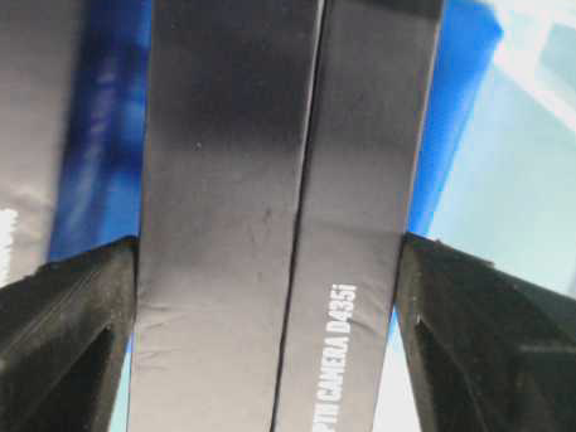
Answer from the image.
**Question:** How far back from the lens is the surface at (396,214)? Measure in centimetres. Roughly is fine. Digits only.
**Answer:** 14

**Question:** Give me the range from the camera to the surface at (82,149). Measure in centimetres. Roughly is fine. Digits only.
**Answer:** 20

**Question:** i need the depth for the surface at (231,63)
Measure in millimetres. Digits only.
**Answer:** 129

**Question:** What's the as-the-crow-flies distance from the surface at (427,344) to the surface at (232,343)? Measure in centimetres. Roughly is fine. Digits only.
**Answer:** 4

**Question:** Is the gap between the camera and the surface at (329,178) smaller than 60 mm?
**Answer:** No.

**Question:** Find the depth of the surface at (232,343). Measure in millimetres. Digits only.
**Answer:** 146

